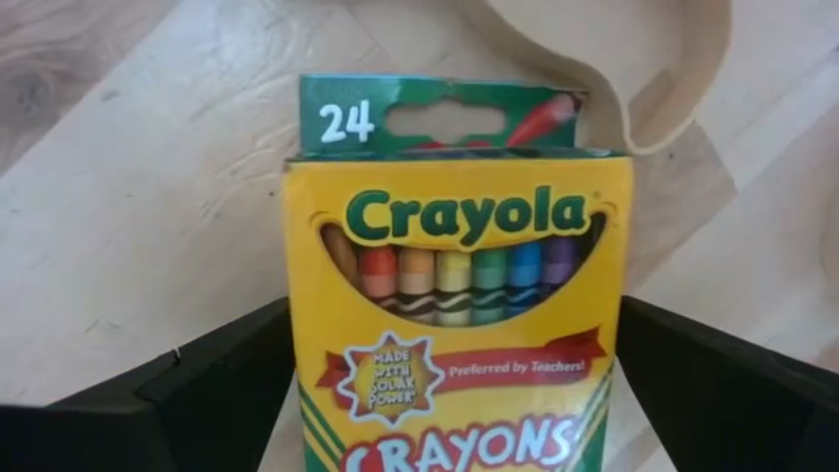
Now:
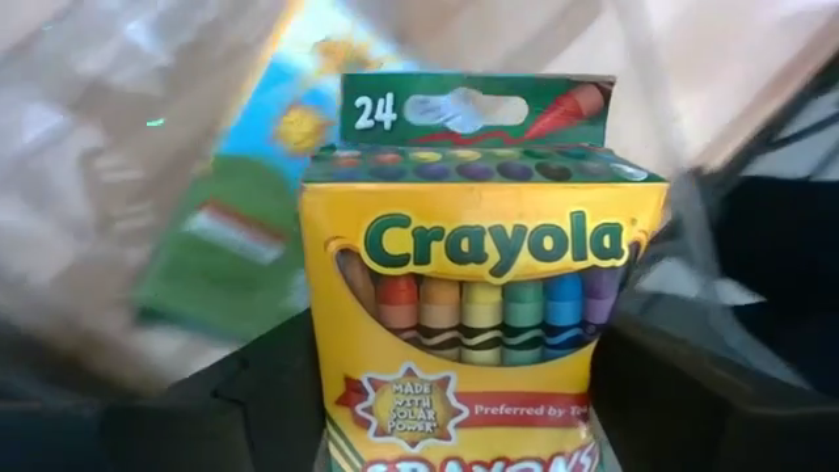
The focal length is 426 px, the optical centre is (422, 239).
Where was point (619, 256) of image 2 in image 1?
moved
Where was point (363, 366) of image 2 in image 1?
moved
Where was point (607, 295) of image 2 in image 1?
moved
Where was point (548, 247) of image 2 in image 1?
moved
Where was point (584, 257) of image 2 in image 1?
moved
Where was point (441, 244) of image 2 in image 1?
moved
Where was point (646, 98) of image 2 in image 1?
out of view
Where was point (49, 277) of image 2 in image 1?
out of view
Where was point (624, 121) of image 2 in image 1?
out of view
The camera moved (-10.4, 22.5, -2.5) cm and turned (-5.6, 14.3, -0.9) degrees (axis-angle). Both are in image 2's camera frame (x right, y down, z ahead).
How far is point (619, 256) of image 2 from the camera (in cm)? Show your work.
Match in image 1: it moved, so can't triangulate
Depth by eye ~ 7.8 cm
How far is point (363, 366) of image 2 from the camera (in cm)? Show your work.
Match in image 1: it moved, so can't triangulate
Depth by eye ~ 8.2 cm
